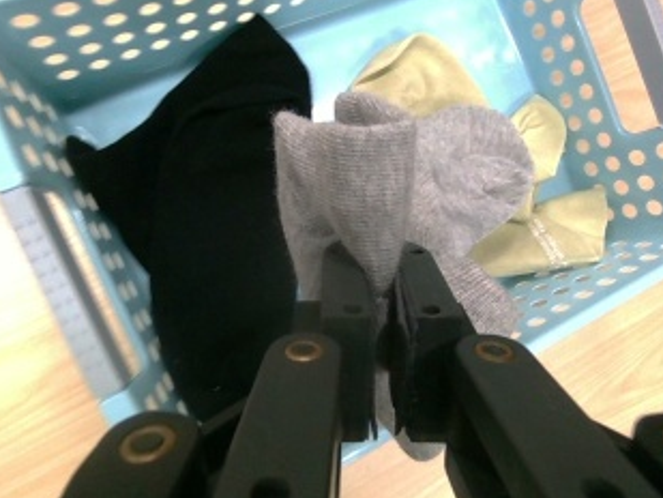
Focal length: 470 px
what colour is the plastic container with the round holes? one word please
blue
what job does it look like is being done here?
picking up socks with a gripper
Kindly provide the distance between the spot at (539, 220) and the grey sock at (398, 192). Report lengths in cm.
21.2
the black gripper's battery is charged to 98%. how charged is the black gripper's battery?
the black gripper's battery is at 98%.
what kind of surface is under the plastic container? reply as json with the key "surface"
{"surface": "light wood-look surface"}
